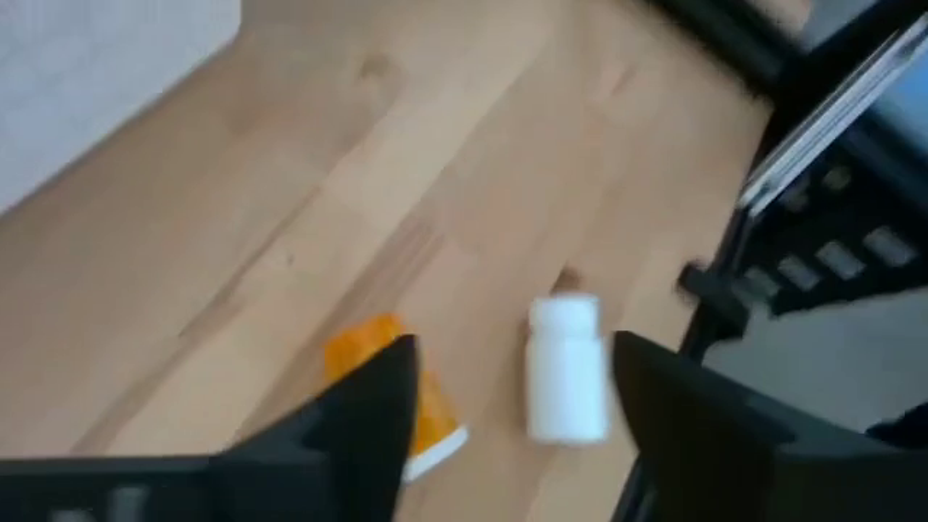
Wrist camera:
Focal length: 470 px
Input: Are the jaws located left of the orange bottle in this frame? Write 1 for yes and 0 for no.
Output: 0
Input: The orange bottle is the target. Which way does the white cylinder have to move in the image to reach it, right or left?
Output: left
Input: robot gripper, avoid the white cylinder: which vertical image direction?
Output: up
